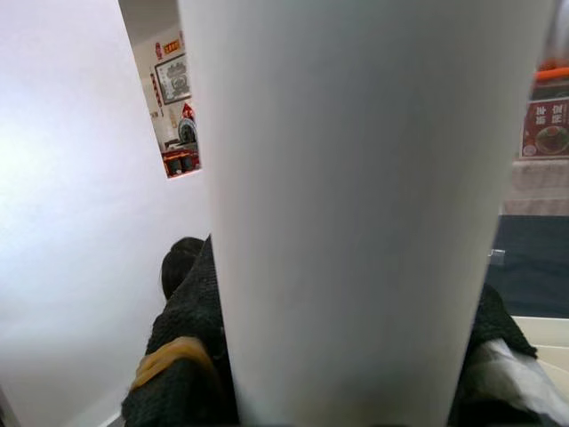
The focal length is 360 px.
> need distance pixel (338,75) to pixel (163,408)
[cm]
Around 5.2 centimetres.
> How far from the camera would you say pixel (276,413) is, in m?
It's 0.058 metres away.
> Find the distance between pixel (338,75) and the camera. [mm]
Its depth is about 43 millimetres.
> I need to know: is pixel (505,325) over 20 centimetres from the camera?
No.
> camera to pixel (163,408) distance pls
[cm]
About 5.3 centimetres.
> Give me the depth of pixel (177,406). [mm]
53 millimetres.
